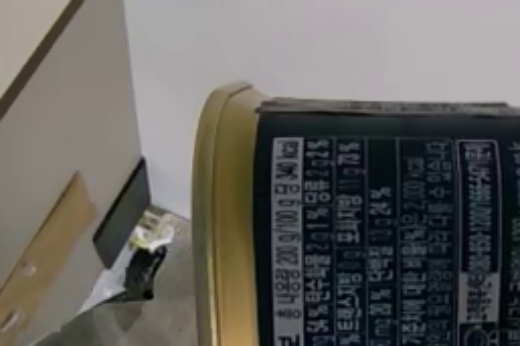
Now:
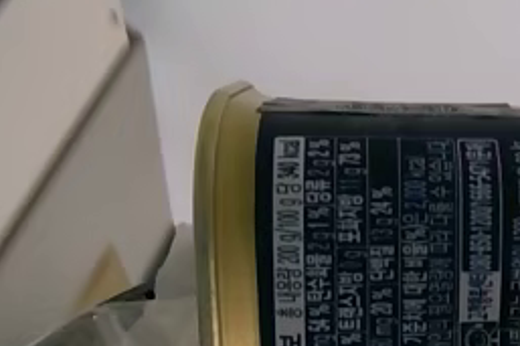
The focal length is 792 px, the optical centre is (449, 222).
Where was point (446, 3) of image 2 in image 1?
out of view
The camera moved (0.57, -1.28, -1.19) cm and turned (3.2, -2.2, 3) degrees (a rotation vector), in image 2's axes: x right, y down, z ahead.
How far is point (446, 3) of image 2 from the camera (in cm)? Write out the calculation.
Match in image 1: out of view, so can't triangulate
Depth by eye ≈ 71.5 cm
